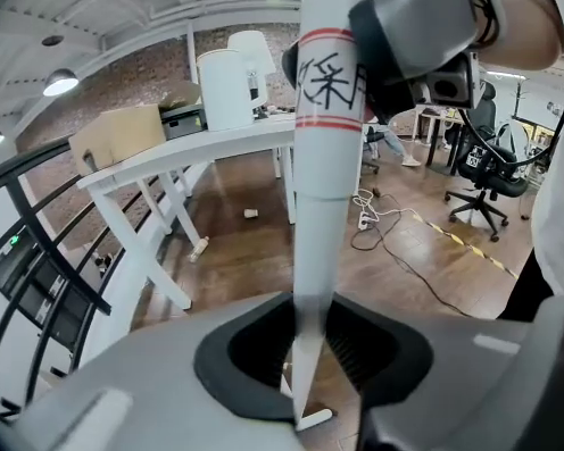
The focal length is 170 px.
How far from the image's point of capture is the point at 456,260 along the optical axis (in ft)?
2.452

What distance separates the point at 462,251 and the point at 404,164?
1648 millimetres

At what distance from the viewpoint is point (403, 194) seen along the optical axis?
54.73 inches

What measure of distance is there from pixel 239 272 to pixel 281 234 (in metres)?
0.390

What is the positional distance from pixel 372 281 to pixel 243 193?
1.478 meters

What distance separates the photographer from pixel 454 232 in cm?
91.0

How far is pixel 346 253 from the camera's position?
0.997 m

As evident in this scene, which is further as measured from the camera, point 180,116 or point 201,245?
point 201,245

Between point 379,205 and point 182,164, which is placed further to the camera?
point 379,205

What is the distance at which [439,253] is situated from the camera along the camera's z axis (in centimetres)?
82.1

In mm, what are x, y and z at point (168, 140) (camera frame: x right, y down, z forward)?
(-422, -297, 534)

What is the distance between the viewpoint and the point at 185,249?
124.0 centimetres

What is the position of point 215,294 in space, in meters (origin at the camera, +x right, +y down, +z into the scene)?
(-0.370, 0.385, 0.916)

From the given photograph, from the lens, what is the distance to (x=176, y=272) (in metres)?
1.074

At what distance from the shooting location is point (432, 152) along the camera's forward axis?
1.732 metres

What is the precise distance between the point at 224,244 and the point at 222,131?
91.4 centimetres

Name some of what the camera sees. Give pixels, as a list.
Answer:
- white pole [323,134]

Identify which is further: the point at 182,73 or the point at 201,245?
the point at 182,73
